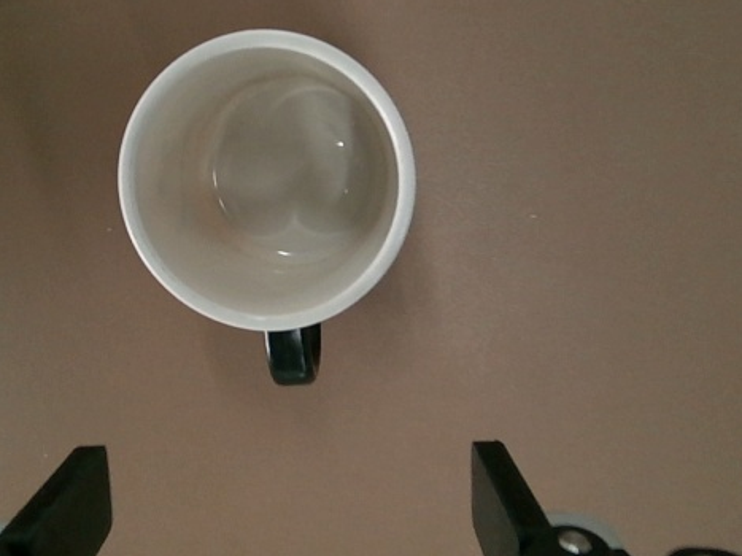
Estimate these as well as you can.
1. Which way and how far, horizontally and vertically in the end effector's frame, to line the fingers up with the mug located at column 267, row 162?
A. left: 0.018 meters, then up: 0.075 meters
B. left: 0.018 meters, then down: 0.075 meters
A
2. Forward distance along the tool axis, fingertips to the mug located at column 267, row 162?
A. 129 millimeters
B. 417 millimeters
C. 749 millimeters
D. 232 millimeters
A
